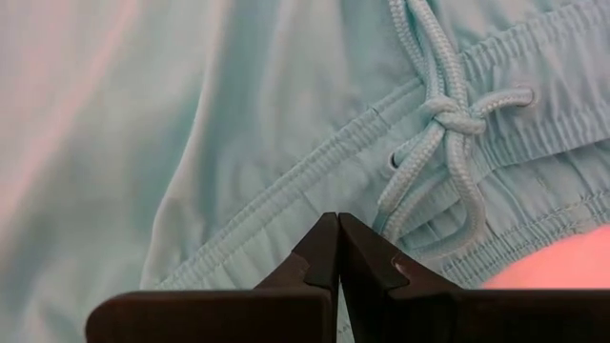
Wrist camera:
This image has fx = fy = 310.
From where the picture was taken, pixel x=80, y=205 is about 5.3 in away.
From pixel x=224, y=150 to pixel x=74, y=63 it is 3.1 in.
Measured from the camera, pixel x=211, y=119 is 4.9 in away.
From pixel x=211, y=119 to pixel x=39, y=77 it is 3.2 in.
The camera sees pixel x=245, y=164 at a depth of 4.9 in.
